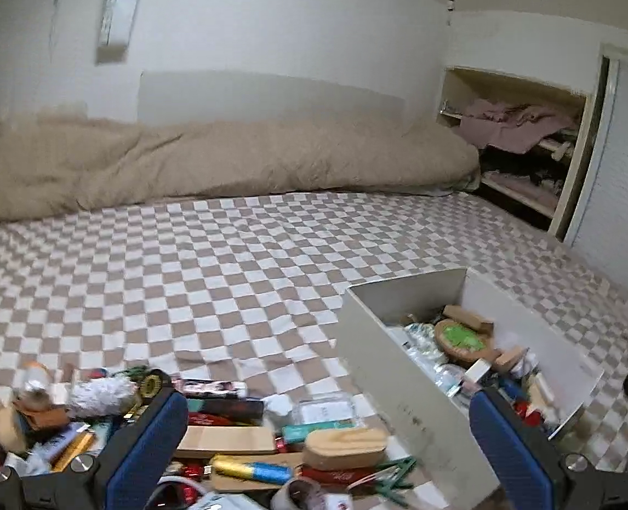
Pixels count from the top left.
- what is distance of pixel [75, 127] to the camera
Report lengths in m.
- 0.798 meters.
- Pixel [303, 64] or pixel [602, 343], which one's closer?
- Pixel [602, 343].
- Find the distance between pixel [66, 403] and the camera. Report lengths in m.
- 0.284 meters.
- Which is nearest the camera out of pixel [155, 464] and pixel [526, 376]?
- Pixel [155, 464].
